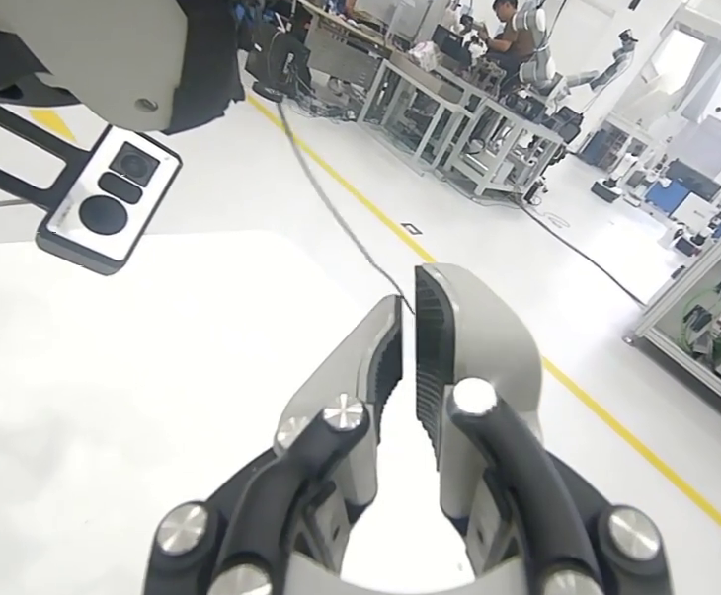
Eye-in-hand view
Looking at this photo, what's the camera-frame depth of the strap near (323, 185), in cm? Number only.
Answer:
270.5
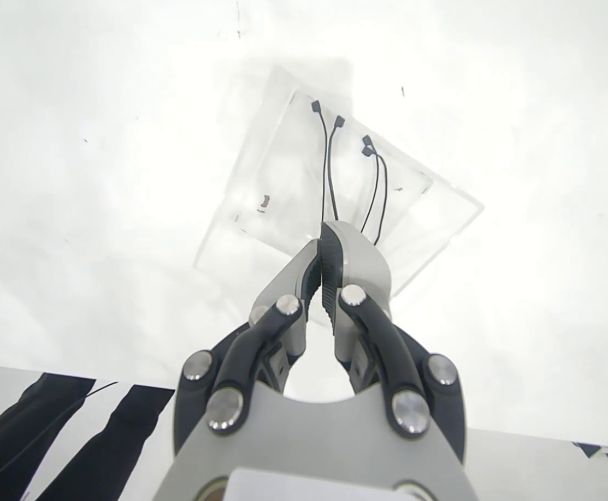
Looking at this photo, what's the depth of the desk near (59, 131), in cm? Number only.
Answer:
13.5
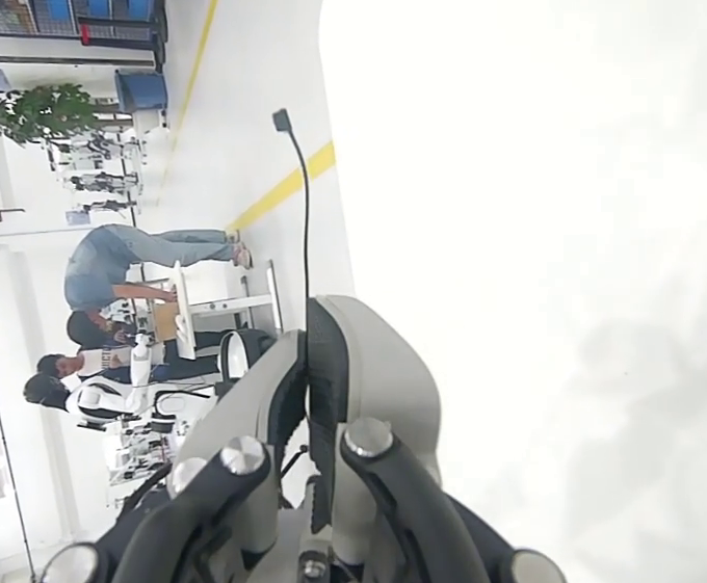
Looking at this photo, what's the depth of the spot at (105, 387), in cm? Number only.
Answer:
251.8
